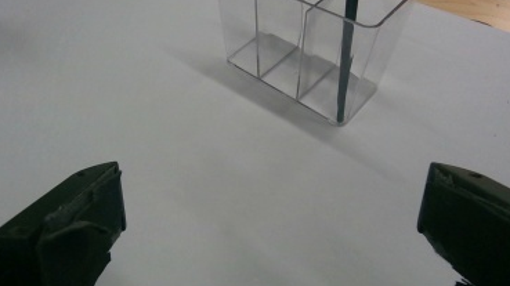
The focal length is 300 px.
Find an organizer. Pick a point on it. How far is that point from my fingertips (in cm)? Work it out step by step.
Where the fingertips would meet: pixel (264, 181), depth ~ 11.2 cm
Organizer: pixel (288, 29), depth ~ 19.8 cm
Ahead = object depth - fingertip depth = 19.8 - 11.2 = 8.6 cm
Right of the fingertips ~ 2.2 cm
Down from the fingertips ~ -9.4 cm
Distance = sqrt(ahead**2 + right**2 + down**2) = sqrt(8.6**2 + 2.2**2 + (-9.4)**2) = 12.9 cm
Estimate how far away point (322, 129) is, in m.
0.231
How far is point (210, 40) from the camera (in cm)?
30.0
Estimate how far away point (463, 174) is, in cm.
7.6
